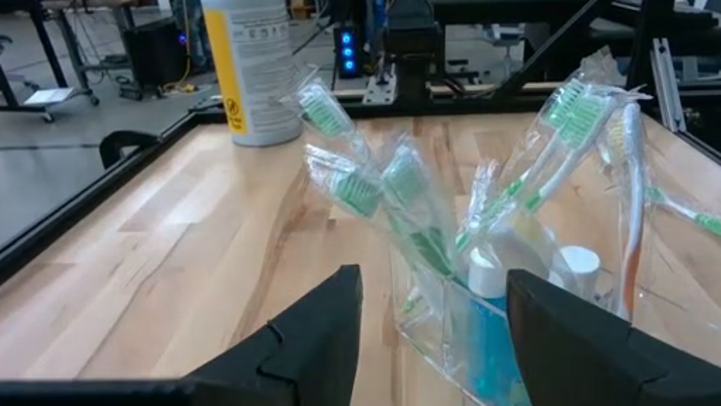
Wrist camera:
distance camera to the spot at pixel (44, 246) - 0.400 meters
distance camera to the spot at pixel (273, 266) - 0.335 meters
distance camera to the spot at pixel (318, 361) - 0.070 meters
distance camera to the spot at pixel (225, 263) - 0.343 meters
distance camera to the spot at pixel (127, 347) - 0.284 meters
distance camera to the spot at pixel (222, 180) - 0.450 meters
